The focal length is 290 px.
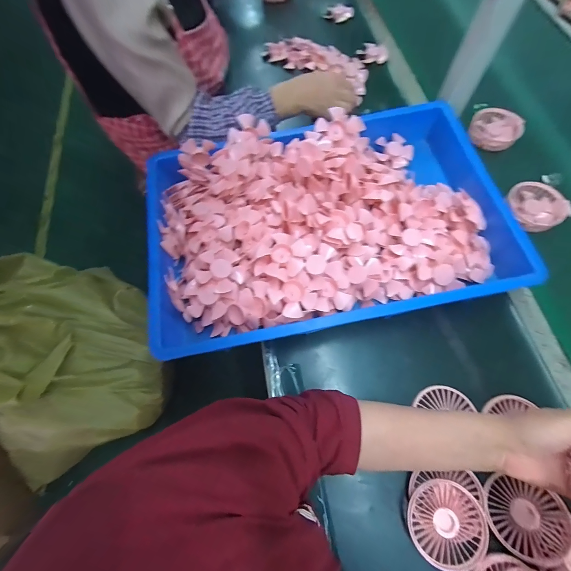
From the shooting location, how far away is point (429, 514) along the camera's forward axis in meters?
0.357

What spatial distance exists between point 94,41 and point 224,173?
0.273 metres

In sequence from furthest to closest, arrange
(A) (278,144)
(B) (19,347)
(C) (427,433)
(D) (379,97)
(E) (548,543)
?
1. (B) (19,347)
2. (D) (379,97)
3. (A) (278,144)
4. (E) (548,543)
5. (C) (427,433)

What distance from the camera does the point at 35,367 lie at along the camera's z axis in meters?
0.813

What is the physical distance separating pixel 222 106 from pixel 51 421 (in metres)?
1.049

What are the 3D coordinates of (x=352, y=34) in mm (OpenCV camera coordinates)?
(169, -630, 723)

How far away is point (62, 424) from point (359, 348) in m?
1.010

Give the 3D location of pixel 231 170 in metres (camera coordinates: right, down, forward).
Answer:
(-0.090, -0.192, 0.484)

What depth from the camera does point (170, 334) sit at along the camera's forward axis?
42.3 cm

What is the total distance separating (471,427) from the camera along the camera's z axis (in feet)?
0.957

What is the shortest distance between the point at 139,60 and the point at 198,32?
7.60 inches

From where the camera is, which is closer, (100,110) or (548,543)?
(548,543)

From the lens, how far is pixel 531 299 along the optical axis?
0.455m

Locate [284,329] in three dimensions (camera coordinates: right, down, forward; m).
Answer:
(-0.001, 0.060, 0.397)

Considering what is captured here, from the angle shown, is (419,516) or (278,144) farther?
(278,144)

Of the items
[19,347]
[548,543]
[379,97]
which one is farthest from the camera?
[19,347]

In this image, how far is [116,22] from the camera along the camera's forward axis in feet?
1.378

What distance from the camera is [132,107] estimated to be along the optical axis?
0.694m

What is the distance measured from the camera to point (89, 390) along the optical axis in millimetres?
886

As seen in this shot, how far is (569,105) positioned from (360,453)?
0.854m

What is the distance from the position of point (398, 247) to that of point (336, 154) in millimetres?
194

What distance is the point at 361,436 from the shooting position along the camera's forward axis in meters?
0.323
